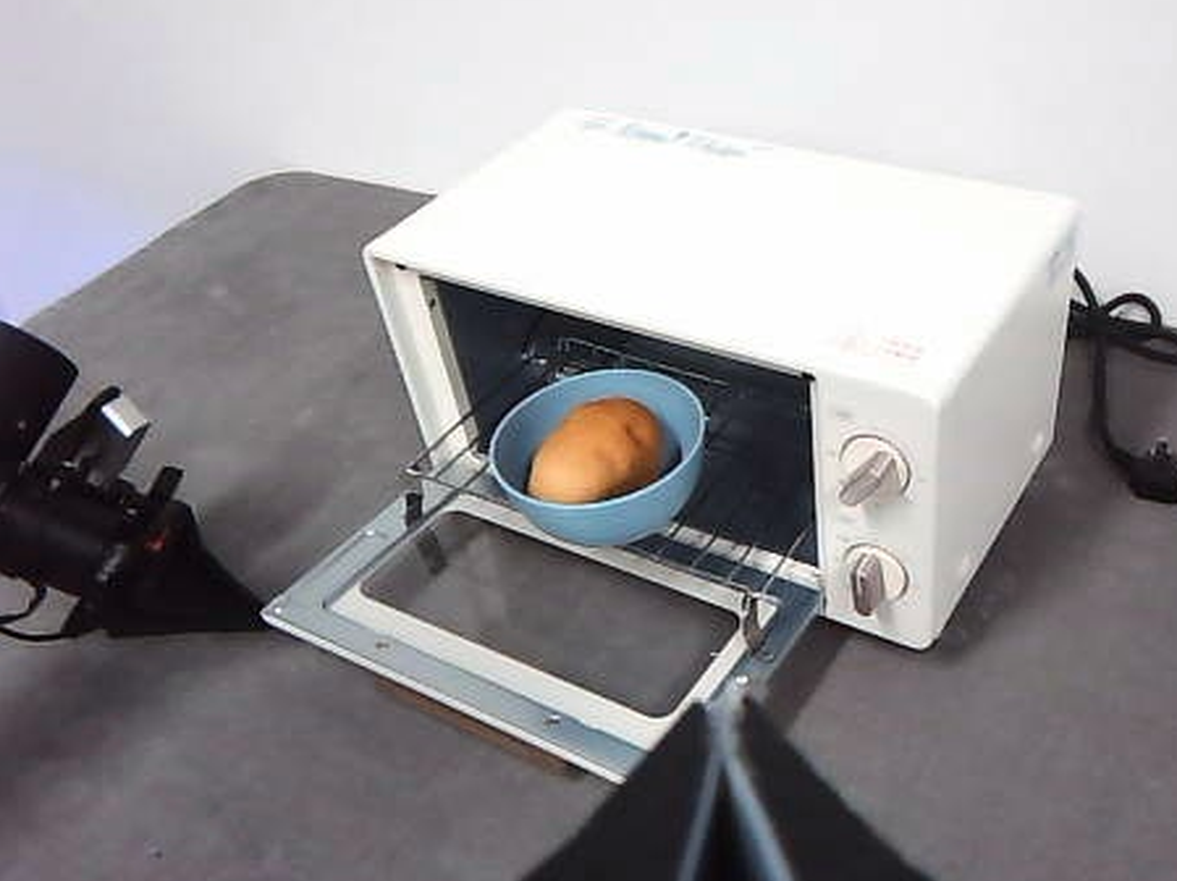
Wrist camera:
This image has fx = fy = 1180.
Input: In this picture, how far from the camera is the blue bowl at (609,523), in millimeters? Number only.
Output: 641
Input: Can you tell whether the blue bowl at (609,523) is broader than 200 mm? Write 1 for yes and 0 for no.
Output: 0
